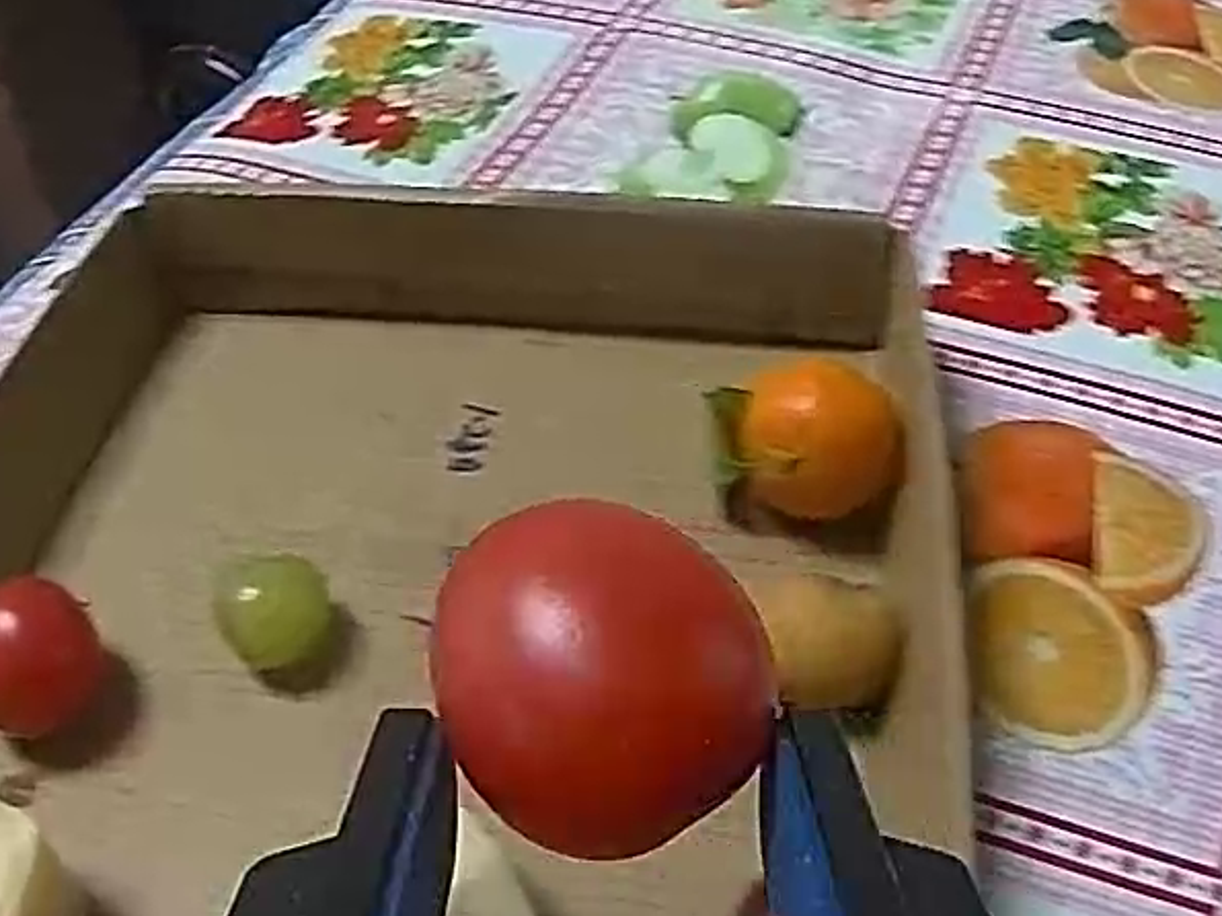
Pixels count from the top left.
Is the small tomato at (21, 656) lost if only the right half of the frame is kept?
Yes
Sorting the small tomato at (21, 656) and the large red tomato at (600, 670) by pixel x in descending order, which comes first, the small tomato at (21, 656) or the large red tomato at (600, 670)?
The large red tomato
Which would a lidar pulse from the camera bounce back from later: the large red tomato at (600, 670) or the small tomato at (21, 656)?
The small tomato
